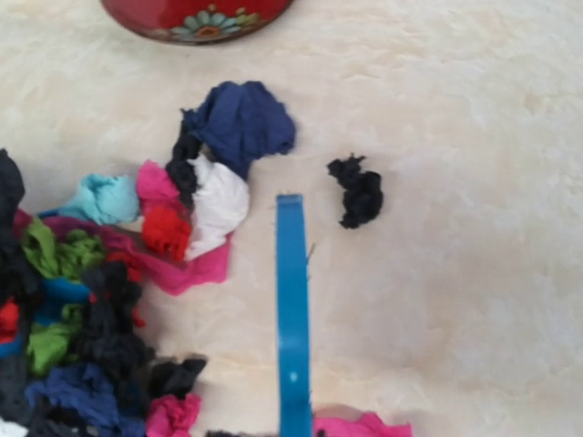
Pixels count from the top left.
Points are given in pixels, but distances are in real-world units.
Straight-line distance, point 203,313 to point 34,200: 133 mm.
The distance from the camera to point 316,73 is 321 mm.
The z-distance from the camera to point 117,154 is 291 mm.
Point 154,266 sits 255 mm from the camera.
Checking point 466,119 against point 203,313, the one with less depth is point 203,313.
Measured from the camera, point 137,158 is 291 mm away.
